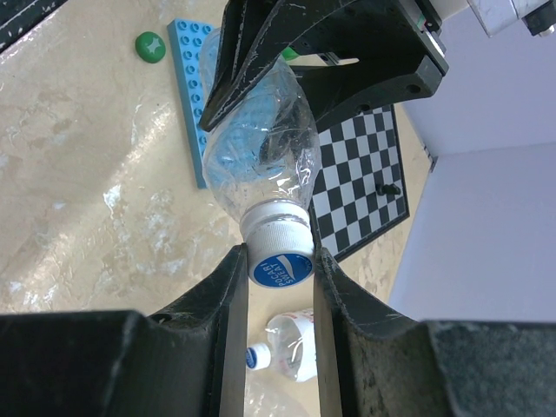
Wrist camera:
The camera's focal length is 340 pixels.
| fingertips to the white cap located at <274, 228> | 15 mm |
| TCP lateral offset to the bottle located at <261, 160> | left: 10 mm |
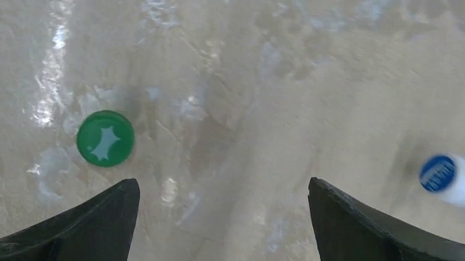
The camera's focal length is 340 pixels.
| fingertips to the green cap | 70 mm |
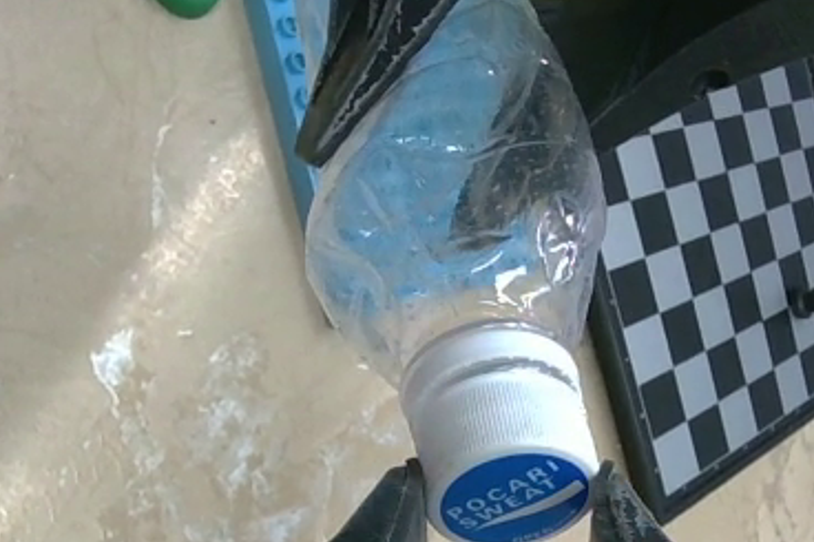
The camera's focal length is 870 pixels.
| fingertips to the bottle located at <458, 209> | 54 mm |
